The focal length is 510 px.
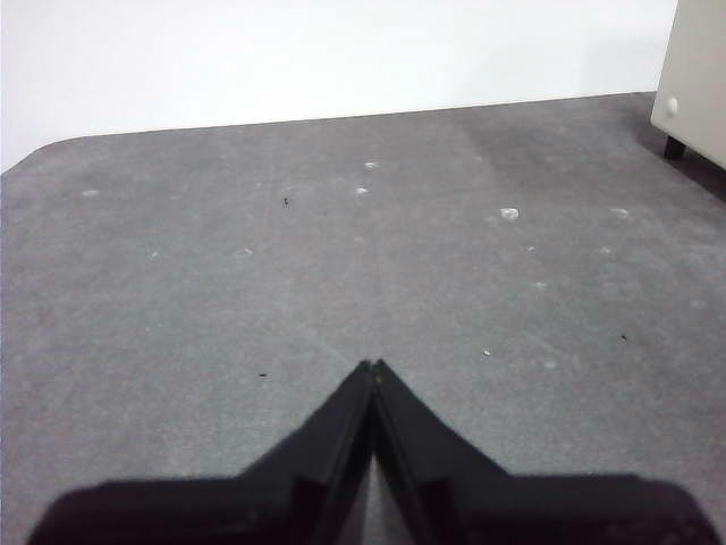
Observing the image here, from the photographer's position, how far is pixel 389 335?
0.323 meters

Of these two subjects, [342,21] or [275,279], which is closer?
[275,279]

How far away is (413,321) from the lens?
1.097ft

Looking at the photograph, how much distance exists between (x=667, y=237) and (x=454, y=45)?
425 mm

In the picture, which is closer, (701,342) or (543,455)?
(543,455)

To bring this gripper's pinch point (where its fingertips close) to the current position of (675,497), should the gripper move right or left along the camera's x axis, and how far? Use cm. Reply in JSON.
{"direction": "right", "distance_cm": 3.1}

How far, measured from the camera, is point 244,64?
68.7 centimetres

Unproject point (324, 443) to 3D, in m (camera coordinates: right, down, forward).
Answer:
(-0.008, 0.029, 0.088)

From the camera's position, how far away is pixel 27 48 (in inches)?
25.50

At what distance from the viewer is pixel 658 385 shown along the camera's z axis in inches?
10.98

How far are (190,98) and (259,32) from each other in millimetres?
129

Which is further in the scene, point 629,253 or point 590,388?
point 629,253

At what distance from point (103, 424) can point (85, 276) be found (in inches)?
6.59

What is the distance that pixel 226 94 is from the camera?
0.704m

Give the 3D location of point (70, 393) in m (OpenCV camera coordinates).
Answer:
(-0.171, 0.068, 0.293)

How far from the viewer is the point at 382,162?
1.878 feet

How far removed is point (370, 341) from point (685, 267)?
23.6 cm

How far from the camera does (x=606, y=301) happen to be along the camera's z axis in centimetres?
34.2

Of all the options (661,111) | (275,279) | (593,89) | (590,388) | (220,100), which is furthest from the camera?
(593,89)

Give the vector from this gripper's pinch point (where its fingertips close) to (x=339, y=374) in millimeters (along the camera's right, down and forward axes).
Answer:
(-20, 29, 173)

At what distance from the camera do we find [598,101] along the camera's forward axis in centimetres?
72.6

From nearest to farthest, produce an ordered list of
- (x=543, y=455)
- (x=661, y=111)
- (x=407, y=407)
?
1. (x=407, y=407)
2. (x=543, y=455)
3. (x=661, y=111)

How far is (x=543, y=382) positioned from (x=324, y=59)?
55.9 centimetres

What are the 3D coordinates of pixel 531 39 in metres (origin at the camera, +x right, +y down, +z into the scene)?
(0.218, -0.320, 0.708)

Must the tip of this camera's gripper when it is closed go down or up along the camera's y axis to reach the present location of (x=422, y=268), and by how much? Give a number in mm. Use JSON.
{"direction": "up", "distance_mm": 33}

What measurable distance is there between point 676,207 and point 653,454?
282 mm

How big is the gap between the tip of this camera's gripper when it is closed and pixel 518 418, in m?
0.166
